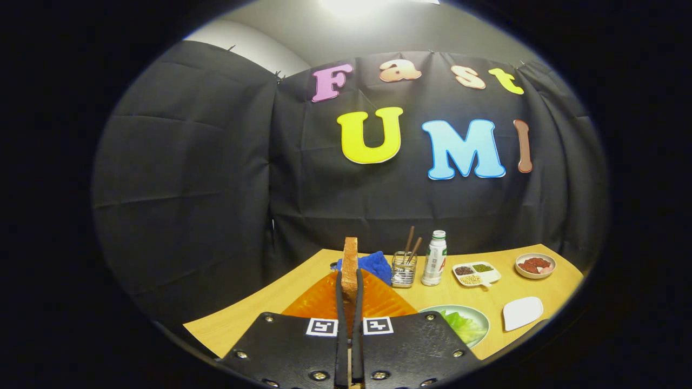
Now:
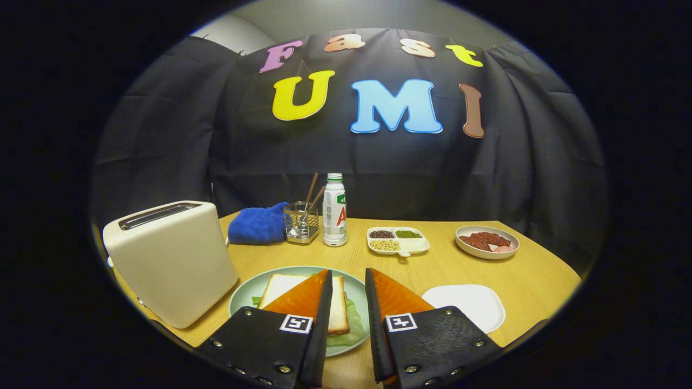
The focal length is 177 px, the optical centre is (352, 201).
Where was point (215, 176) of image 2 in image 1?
[279, 215]
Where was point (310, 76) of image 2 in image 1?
[377, 113]
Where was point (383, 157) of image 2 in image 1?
[458, 200]
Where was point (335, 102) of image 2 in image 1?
[407, 143]
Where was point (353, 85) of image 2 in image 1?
[424, 126]
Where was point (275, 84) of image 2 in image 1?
[339, 119]
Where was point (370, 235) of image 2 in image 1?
[456, 273]
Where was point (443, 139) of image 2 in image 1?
[504, 180]
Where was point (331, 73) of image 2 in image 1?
[399, 110]
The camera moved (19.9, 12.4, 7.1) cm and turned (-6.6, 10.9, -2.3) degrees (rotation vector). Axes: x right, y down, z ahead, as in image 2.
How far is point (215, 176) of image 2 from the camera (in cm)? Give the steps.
Match in image 1: (279, 215)
Lens distortion: too large to triangulate
Depth ≈ 79.7 cm
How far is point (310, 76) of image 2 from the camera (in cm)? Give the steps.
Match in image 1: (377, 113)
Lens distortion: too large to triangulate
Depth ≈ 62.8 cm
